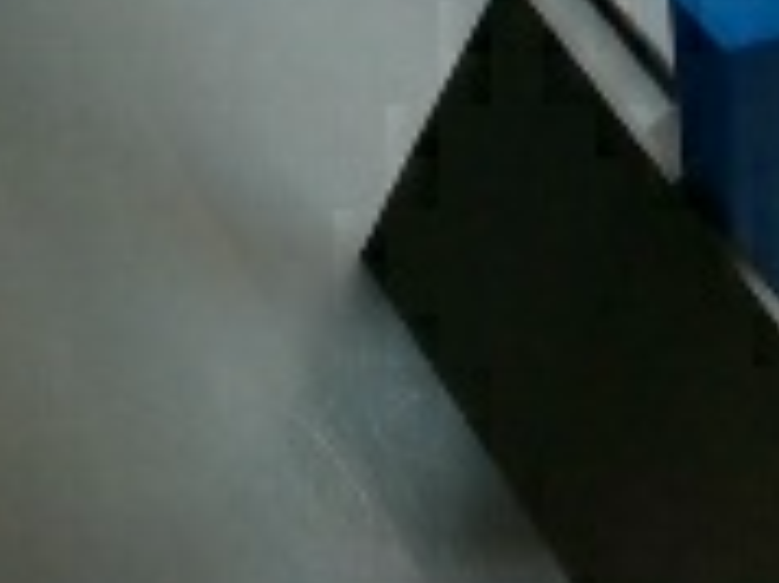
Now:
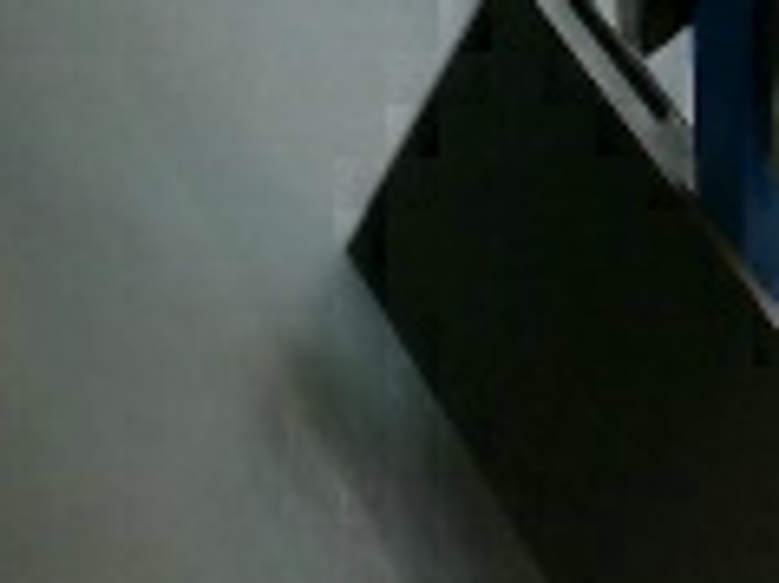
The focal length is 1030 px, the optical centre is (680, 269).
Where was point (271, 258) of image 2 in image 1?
[286, 265]
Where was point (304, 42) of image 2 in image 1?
[313, 46]
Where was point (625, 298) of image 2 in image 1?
[626, 289]
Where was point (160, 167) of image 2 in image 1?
[177, 183]
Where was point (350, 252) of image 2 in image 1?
[363, 256]
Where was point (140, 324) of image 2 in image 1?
[163, 339]
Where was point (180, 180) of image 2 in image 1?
[196, 194]
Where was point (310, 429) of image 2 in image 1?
[328, 430]
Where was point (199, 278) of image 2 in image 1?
[218, 290]
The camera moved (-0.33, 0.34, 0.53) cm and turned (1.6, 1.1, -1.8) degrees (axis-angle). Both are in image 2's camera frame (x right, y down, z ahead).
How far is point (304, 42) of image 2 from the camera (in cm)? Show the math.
Same point in image 1: (313, 46)
Lens distortion: small, but non-square pixels can throw off triangulation
Depth by eye: about 22.3 cm
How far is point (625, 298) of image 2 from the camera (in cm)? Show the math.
Same point in image 1: (626, 289)
Lens distortion: small
With the camera's turn undone = (626, 289) rotated by (-1.6, -1.1, 1.8) degrees = (605, 316)
Shift in x = 605 - 625 = -20 px
Pixels from centre = 605 - 680 = -75 px
Depth = (focal length * move right - pixels from centre * move ahead) / shift = (1030 * (-0.33) - (-75) * 0.53) / (-20) = (-339.9 - (-39.75)) / (-20) = -300.15 / (-20) = 15.0 cm
